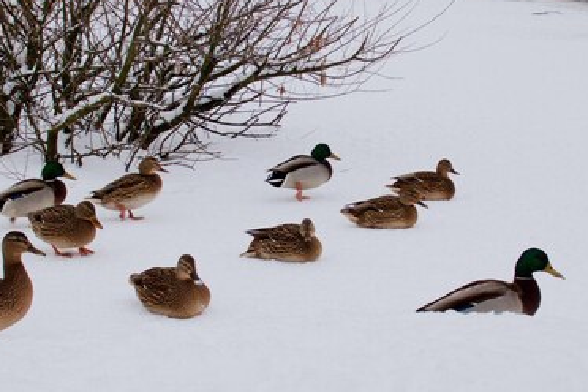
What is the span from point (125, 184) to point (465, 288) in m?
3.29

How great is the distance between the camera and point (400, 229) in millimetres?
7192

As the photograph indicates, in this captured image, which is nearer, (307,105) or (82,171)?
(82,171)

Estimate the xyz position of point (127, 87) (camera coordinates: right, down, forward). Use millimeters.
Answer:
(-1767, -1150, 9261)

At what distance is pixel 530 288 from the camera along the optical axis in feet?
16.9

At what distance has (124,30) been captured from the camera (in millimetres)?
9031

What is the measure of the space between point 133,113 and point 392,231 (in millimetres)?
3807

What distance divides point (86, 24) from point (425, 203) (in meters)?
3.88

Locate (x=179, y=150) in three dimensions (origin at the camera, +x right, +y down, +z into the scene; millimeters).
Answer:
(-1267, -500, 9660)

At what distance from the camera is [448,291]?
18.6 ft

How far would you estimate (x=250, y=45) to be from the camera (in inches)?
365

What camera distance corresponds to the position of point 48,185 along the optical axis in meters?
7.10

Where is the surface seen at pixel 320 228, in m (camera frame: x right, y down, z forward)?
(0.22, 0.27, 7.26)

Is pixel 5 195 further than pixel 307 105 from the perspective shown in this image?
No

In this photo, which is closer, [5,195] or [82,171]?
[5,195]

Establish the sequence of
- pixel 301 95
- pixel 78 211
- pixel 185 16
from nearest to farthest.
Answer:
pixel 78 211, pixel 185 16, pixel 301 95

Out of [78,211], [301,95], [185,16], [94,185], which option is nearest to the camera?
[78,211]

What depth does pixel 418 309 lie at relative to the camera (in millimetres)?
5180

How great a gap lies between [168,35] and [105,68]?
113cm

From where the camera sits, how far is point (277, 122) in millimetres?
11126

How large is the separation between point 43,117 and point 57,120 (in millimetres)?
333

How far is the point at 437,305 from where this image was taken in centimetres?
493

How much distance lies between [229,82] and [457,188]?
9.24ft
